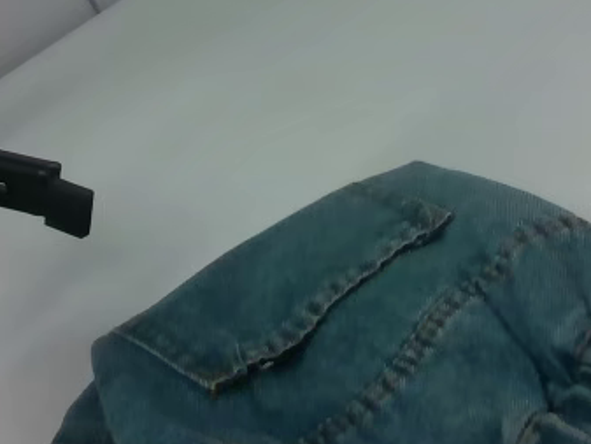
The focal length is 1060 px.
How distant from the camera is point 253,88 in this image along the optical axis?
0.642 m

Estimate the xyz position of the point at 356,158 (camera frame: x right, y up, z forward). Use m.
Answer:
(0.030, 0.031, 0.524)

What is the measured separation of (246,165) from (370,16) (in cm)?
14.3

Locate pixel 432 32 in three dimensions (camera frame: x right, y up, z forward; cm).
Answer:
(7.7, 10.7, 59.7)

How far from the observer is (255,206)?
53.1 centimetres

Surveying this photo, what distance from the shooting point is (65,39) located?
2.788 ft

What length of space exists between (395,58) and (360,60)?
2.5 centimetres

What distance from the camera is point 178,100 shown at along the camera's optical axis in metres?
0.677

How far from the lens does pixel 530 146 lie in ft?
1.549

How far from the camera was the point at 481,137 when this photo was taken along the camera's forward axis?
1.616ft

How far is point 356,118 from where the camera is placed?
21.75 inches

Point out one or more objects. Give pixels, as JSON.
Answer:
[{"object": "shorts", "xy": [437, 406]}]

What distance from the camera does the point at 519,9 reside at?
571 millimetres
